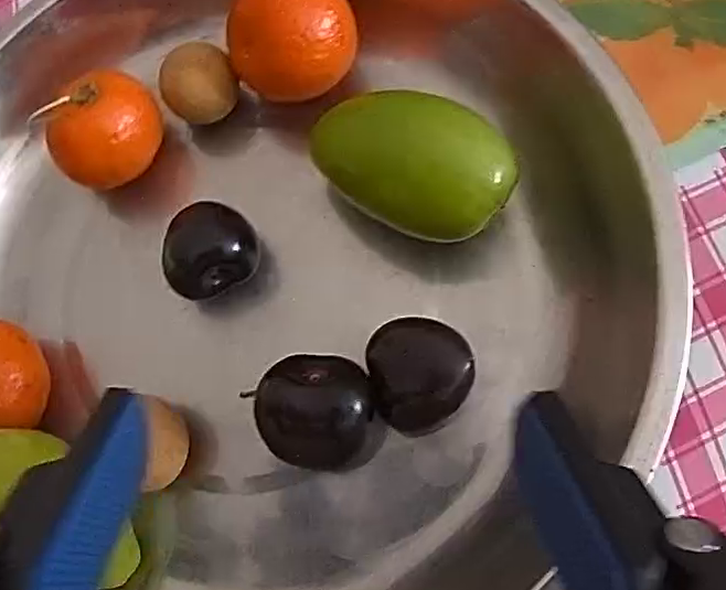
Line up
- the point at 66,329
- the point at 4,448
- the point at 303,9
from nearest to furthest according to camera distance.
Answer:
the point at 4,448, the point at 303,9, the point at 66,329

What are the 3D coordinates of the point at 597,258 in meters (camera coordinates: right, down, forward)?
(0.061, -0.008, 0.168)

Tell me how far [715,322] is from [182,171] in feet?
0.540

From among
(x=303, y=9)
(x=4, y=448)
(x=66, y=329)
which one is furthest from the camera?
(x=66, y=329)

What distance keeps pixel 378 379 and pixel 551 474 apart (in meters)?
0.069

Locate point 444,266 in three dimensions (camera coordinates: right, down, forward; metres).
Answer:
(0.022, -0.008, 0.186)

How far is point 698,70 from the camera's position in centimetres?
19.1

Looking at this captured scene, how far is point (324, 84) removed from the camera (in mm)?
188

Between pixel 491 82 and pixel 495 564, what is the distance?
131mm

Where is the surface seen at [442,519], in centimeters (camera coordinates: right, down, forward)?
(2.1, 5.8, 16.6)

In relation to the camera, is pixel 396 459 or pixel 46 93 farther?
pixel 46 93

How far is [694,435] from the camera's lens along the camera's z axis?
0.532 ft

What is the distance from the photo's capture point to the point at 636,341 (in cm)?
14.8

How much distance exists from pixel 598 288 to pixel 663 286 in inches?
0.98

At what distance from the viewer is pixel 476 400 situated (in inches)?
6.85

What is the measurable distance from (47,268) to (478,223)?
0.443 feet

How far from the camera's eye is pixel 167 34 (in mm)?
212

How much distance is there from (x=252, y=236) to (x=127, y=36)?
9.3cm

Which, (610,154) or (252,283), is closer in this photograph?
(610,154)

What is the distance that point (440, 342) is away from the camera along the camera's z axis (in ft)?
0.523

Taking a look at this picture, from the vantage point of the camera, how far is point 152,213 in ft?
0.664

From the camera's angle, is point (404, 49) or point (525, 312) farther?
point (404, 49)

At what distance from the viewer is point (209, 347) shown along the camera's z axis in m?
0.188
